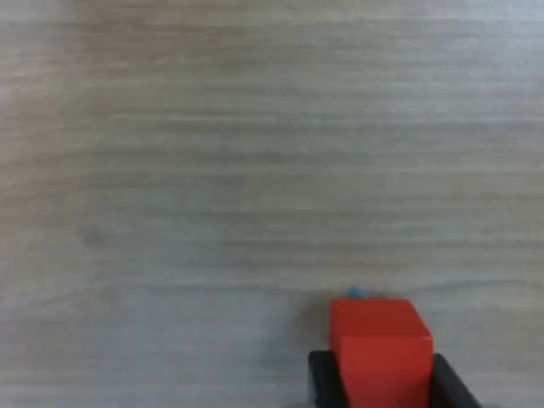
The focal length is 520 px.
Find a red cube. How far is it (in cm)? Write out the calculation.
Position in the image: (380, 340)
Edge pixels: (335, 353), (432, 353)
Span in pixels = 432 - 335 = 97 px
Actual span ≈ 2.6 cm
Distance = focal length * actual span / span in pixels = 520 * 2.6 / 97 = 13.9 cm
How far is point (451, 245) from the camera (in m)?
0.171
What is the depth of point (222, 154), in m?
0.161
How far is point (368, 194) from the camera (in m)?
0.166
